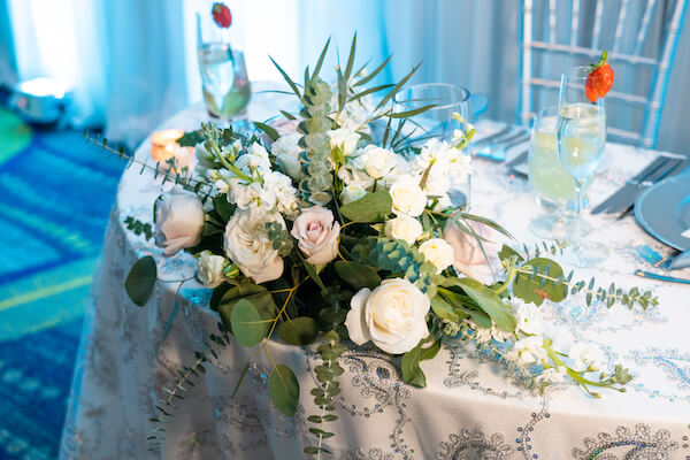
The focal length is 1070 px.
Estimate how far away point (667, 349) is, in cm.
106.1
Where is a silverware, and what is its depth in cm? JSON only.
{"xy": [629, 186], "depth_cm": 135.5}
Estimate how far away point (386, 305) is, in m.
0.96
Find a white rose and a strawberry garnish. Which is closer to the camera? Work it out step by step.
White rose: at (389, 316), depth ≈ 95.4 cm
Strawberry garnish: at (598, 79), depth ≈ 109.7 cm
Comparison: 95.4 < 109.7
Closer to the camera: white rose
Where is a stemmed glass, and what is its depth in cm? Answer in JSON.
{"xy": [581, 150], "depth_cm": 115.0}
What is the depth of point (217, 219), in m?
1.08
